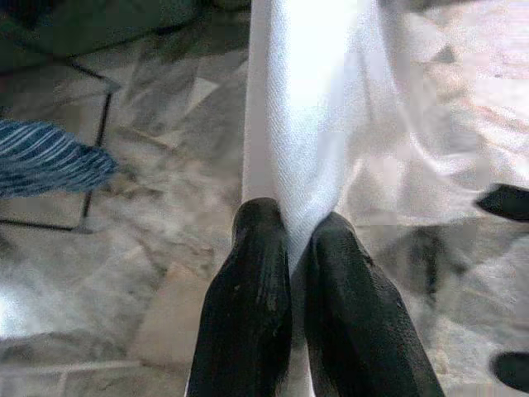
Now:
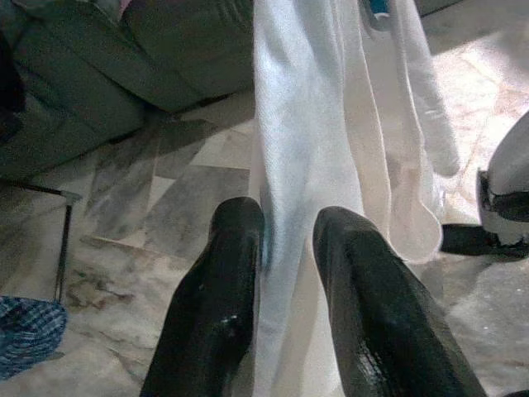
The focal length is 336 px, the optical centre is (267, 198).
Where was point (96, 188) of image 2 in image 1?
[137, 80]
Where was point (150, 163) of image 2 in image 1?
[194, 63]
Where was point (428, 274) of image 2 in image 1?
[461, 228]
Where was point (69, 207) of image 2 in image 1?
[108, 95]
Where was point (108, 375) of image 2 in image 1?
[132, 258]
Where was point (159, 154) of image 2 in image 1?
[206, 55]
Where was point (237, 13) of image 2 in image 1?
out of view
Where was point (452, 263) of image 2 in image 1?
[491, 223]
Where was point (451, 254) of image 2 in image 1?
[493, 214]
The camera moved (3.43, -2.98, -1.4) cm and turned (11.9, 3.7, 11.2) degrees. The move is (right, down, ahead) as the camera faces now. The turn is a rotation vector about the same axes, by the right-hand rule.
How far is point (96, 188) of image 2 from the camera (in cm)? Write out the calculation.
Same point in image 1: (137, 80)
Lens distortion: small
Without the rotation = (137, 80) rotated by (-11.9, -3.7, -11.2) degrees = (104, 180)
Shift in x = 104 - 96 = 8 px, too small to triangulate
Estimated depth ≈ 116.4 cm
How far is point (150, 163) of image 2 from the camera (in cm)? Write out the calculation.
Same point in image 1: (194, 63)
Lens distortion: small
Without the rotation = (194, 63) rotated by (-11.9, -3.7, -11.2) degrees = (158, 155)
Shift in x = 158 - 150 = 8 px, too small to triangulate
Estimated depth ≈ 111.5 cm
